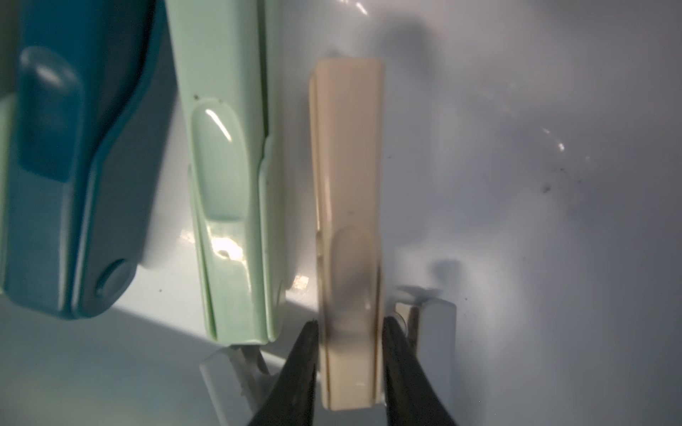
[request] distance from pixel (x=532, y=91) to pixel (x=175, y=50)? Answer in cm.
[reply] My estimate is 13 cm.
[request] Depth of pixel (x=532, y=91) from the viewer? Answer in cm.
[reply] Maybe 10 cm.
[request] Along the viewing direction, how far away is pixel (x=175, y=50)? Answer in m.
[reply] 0.06 m or so.
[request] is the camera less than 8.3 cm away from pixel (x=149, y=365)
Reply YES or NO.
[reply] NO
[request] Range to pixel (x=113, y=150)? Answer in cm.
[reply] Estimated at 8 cm.
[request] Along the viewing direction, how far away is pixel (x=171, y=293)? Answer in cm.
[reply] 12 cm, roughly.
